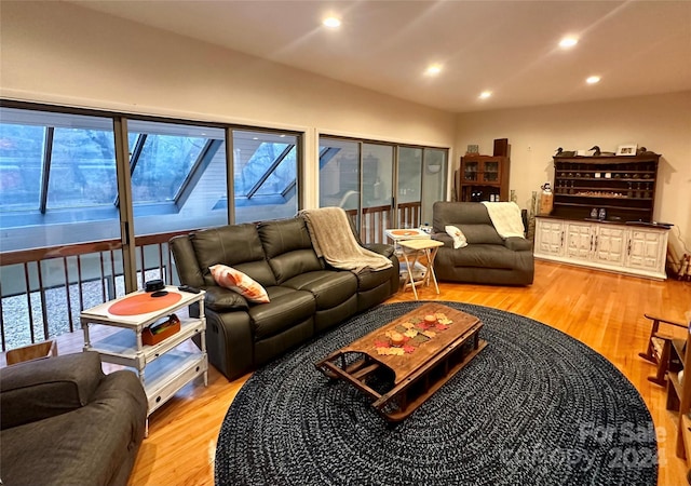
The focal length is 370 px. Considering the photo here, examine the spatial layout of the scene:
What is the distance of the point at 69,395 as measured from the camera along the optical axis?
1.61 meters

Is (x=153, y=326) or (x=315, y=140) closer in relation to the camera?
(x=153, y=326)

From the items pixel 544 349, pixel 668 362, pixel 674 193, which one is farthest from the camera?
pixel 674 193

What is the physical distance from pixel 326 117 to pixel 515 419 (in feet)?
12.4

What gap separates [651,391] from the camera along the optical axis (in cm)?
252

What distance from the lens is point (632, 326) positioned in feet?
11.8

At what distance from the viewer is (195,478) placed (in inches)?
71.7

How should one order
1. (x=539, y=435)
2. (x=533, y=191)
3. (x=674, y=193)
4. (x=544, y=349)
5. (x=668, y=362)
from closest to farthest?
(x=539, y=435)
(x=668, y=362)
(x=544, y=349)
(x=674, y=193)
(x=533, y=191)

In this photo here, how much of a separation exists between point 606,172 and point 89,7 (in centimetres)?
667

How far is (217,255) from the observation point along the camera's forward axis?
3199mm

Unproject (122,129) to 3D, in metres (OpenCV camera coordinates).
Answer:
(-1.80, -0.92, 2.99)

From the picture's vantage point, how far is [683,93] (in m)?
5.11

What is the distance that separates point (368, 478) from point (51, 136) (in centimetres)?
330

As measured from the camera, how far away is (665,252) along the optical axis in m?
5.14

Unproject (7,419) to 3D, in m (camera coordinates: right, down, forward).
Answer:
(-1.39, 0.72, 1.52)

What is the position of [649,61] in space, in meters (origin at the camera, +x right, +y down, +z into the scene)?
(3.06, -1.83, 3.73)

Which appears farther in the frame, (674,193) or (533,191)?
(533,191)

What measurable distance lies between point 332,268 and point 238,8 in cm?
240

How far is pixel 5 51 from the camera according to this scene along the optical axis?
2.36m

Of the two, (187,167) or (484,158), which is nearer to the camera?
(187,167)

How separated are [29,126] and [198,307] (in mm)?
1822

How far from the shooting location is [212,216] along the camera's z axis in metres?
4.29

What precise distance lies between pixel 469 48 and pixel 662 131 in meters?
3.95
